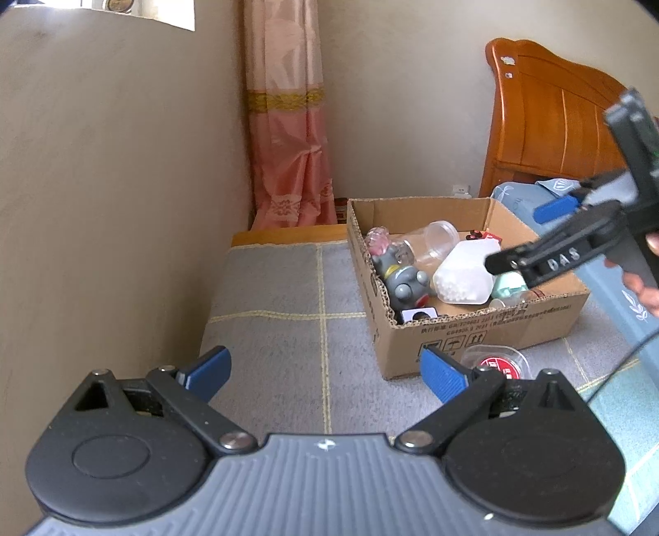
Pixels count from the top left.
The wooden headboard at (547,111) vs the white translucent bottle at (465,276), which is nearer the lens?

the white translucent bottle

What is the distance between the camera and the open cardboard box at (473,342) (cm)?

around 26.1 cm

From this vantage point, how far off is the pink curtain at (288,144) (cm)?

around 81.9 cm

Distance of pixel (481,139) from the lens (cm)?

around 113.2 cm

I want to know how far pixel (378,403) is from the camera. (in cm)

around 26.0 cm

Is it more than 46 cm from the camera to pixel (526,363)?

no

